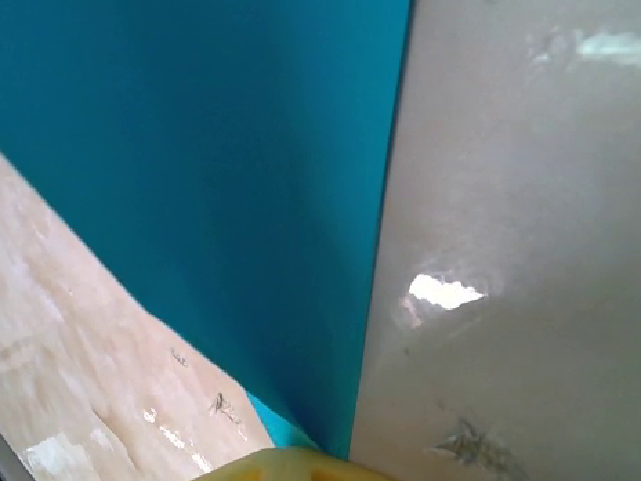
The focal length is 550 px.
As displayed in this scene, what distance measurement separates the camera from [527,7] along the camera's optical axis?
0.165 feet

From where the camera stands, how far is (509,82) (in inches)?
2.08

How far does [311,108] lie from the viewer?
6.9cm

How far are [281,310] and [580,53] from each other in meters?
0.052

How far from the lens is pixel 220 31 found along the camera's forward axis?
7.5 cm

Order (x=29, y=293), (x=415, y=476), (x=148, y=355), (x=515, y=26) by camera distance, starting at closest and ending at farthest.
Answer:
(x=515, y=26) < (x=415, y=476) < (x=148, y=355) < (x=29, y=293)

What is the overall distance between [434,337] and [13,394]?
8.40 inches

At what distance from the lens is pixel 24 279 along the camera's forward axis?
16.6 cm

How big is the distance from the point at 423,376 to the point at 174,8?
6.2 centimetres

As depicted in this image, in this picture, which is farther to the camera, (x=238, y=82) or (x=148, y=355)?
(x=148, y=355)

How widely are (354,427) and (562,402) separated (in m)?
0.032

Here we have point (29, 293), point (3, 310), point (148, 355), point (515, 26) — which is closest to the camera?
point (515, 26)

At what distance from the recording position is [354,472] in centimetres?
7.9

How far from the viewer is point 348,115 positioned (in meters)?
0.065

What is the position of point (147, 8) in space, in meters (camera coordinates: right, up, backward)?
(-0.026, 0.035, -0.082)

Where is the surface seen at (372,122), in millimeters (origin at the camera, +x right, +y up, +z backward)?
(6, 13, -63)

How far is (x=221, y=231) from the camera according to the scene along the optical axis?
0.285ft

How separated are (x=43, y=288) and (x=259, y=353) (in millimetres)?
98

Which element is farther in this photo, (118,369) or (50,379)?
(50,379)

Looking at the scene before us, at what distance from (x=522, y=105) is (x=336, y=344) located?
40 mm

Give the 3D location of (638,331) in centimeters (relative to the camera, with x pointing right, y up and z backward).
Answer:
(2.9, -0.8, -5.0)

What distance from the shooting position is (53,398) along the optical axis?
0.177 metres

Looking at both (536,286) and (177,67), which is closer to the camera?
(536,286)
